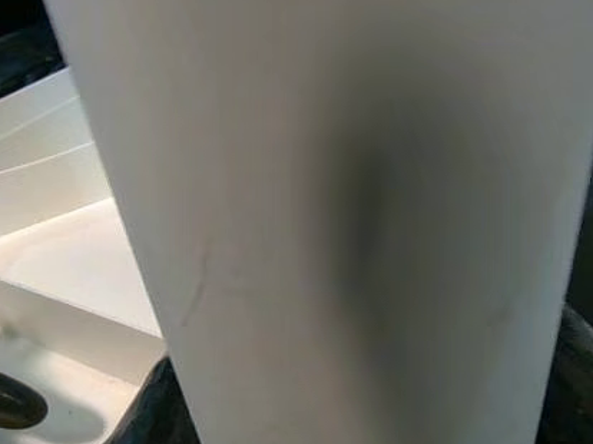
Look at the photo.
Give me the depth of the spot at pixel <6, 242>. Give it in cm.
29.6

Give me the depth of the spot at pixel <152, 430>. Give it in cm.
6.0

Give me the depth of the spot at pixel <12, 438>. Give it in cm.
19.5

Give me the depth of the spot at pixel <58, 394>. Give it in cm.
21.3

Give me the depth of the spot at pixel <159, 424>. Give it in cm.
6.1

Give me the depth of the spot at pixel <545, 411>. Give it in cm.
6.0

